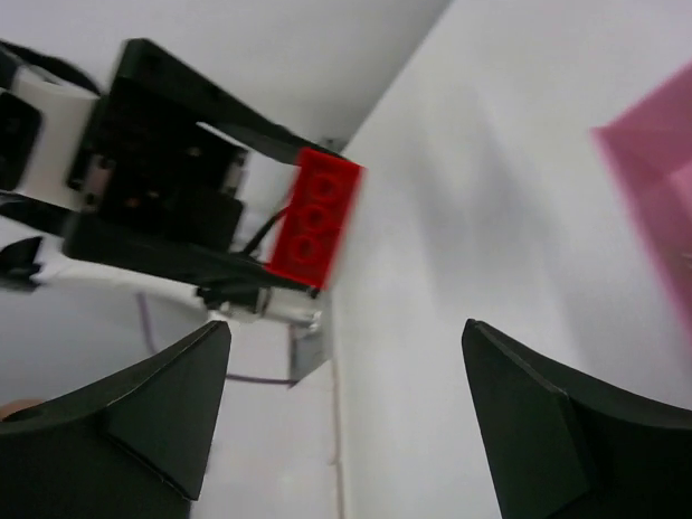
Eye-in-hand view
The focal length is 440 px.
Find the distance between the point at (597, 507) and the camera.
6.9 cm
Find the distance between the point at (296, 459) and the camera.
57.9 cm
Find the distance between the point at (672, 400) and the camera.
23.1 cm
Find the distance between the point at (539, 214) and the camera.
34.3 cm
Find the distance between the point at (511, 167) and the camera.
38.4 cm
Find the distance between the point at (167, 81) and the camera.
22.2 cm
